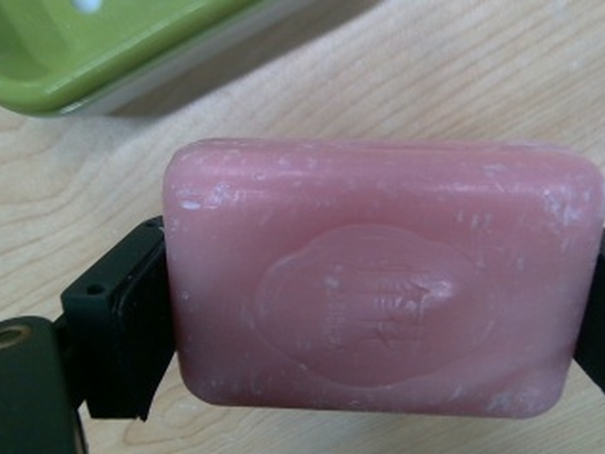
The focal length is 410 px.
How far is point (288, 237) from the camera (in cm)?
6.9
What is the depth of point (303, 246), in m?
0.069
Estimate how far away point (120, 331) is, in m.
0.066
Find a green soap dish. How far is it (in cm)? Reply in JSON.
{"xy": [40, 52], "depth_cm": 11.3}
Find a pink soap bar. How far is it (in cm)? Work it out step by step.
Pixel: (382, 263)
Edges: (171, 276), (591, 281)
Span in pixels = sqrt((591 - 171)**2 + (281 - 276)**2) = 420 px
Real span ~ 7.4 cm
Distance from the camera = focal length * real span / span in pixels = 410 * 7.4 / 420 = 7.2 cm
